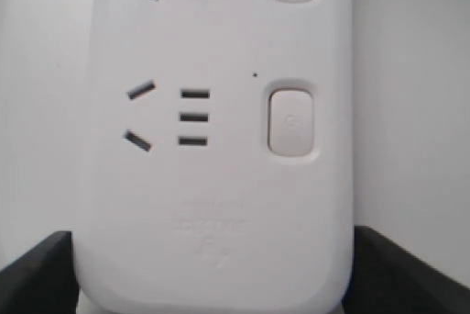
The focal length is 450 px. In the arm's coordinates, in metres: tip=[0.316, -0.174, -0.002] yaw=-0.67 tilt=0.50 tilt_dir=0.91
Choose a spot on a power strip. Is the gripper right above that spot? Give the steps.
Power strip: pixel (214, 212)
Spot straight below the gripper: (212, 280)
Error right in the picture ≈ 0.001 m
Error up in the picture ≈ 0.017 m
Picture right, in the arm's axes = (cos(yaw), sin(yaw)) = (cos(-0.67), sin(-0.67)) = (0.784, -0.621)
Picture up, in the arm's axes = (-sin(yaw), cos(yaw)) = (0.621, 0.784)
Move = error right × picture right + error up × picture up = 0.001 × (0.784, -0.621) + 0.017 × (0.621, 0.784) = (0.011, 0.013) m
Target = tip + move = (0.316, -0.174) + (0.011, 0.013) = (0.327, -0.161) m
Distance to move = √(0.011² + 0.013²) = 0.017 m
Lined up (within 0.02 m)? 0.017 < 0.02, so yes
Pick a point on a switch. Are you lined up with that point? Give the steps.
Switch: pixel (290, 106)
Spot straight below the gripper: (212, 280)
Error right in the picture ≈ 0.019 m
Error up in the picture ≈ 0.043 m
Picture right, in the arm's axes = (cos(yaw), sin(yaw)) = (cos(-0.67), sin(-0.67)) = (0.784, -0.621)
Picture up, in the arm's axes = (-sin(yaw), cos(yaw)) = (0.621, 0.784)
Move = error right × picture right + error up × picture up = 0.019 × (0.784, -0.621) + 0.043 × (0.621, 0.784) = (0.042, 0.022) m
Target = tip + move = (0.316, -0.174) + (0.042, 0.022) = (0.358, -0.152) m
Distance to move = √(0.042² + 0.022²) = 0.047 m
Lined up (within 0.02 m)? 0.047 ≥ 0.02, so no
